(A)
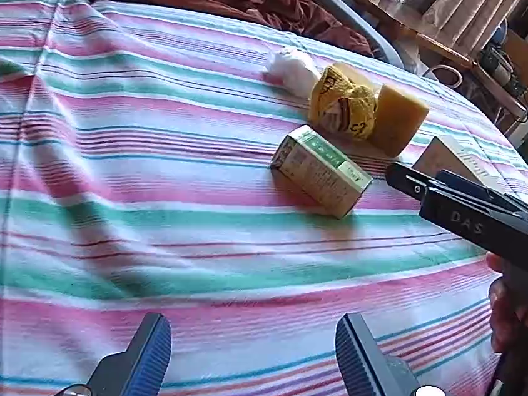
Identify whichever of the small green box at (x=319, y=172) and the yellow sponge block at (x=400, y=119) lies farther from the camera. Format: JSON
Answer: {"answer": "yellow sponge block"}
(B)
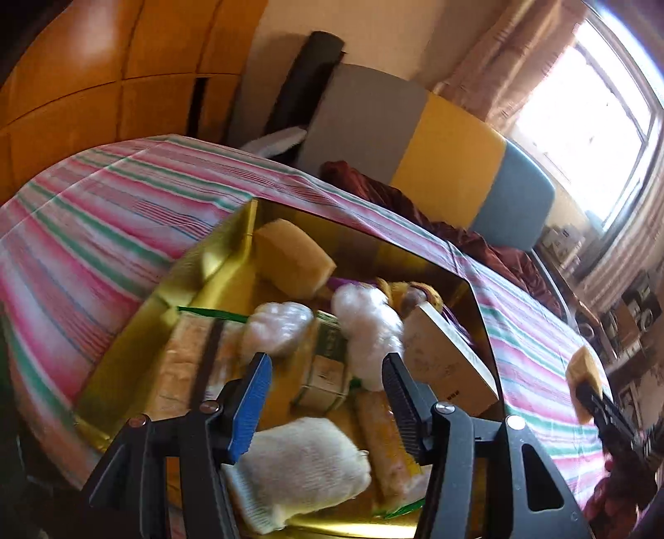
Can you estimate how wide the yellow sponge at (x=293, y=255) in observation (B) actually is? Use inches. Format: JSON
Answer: {"answer_in": 3.1}
